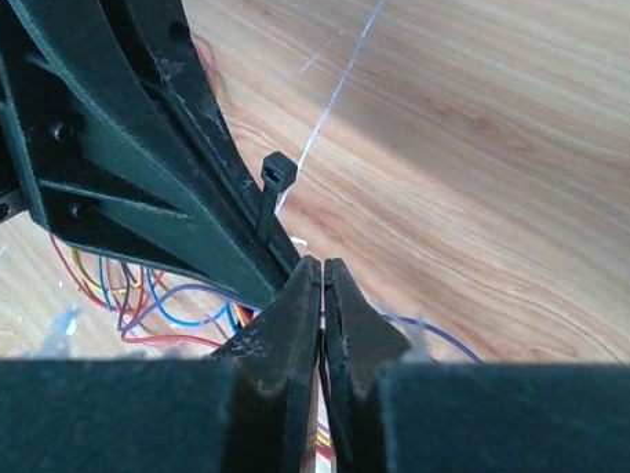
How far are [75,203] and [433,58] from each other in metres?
0.166

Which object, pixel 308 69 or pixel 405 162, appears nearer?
pixel 405 162

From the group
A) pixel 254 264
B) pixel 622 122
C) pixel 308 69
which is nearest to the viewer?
pixel 254 264

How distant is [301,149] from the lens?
26.9 centimetres

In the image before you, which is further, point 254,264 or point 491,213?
point 491,213

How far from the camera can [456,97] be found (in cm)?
23.5

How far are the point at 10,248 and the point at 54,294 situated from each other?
0.197ft

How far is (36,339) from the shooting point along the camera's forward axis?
0.337 metres

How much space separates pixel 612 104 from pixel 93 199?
0.195 metres

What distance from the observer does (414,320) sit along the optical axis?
22.8 cm

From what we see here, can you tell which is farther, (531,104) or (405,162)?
(405,162)

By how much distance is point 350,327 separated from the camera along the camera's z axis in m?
0.095

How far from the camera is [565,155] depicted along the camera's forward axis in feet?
0.687

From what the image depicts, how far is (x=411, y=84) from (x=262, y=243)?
13.2 cm

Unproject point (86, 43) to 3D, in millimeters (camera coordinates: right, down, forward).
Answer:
(-56, -47, 129)

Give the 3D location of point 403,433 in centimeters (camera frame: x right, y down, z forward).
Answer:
(0.5, 1.2, 3.3)

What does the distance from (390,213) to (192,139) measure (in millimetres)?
115

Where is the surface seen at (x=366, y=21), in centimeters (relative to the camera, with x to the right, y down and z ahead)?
(2.6, -10.9, 26.4)

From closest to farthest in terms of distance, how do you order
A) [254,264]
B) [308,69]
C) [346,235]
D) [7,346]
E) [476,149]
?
[254,264] → [476,149] → [346,235] → [308,69] → [7,346]

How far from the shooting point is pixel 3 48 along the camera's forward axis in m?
0.130

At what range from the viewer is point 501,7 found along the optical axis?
232 millimetres

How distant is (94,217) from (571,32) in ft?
0.656

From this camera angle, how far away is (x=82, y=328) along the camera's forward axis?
320 mm
